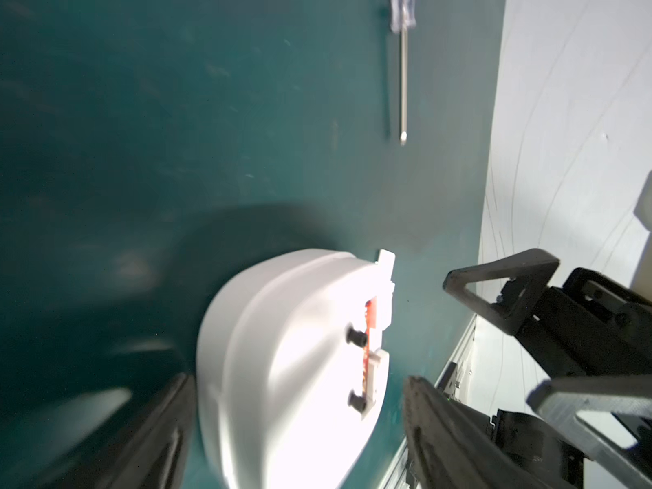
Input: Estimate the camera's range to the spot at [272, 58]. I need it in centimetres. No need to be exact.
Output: roughly 11 centimetres
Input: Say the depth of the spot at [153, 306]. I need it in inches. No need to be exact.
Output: roughly 3 inches
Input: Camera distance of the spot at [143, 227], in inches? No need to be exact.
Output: roughly 3 inches
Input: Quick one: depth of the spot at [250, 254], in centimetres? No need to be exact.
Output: roughly 11 centimetres
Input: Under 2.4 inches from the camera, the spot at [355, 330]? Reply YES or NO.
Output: NO
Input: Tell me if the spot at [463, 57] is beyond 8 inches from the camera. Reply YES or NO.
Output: YES
